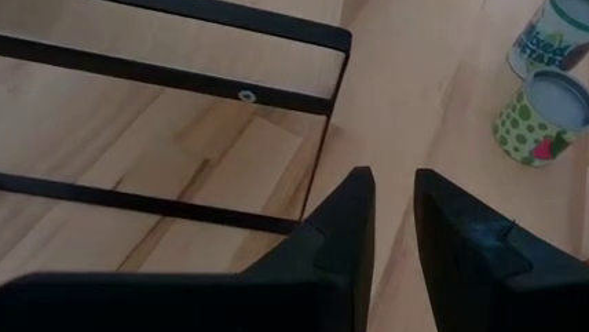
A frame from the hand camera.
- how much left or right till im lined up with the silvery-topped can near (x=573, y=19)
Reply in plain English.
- Close to 17.4 centimeters to the right.
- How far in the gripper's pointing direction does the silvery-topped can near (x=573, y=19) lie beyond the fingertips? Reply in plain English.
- I'd say 29.5 centimeters.
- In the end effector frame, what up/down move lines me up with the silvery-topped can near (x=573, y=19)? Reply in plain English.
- Should be 0.2 centimeters up.
